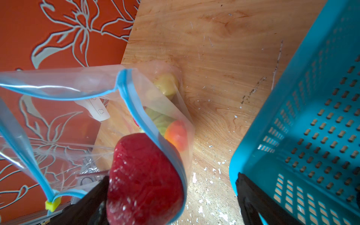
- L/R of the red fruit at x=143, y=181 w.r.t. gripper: left
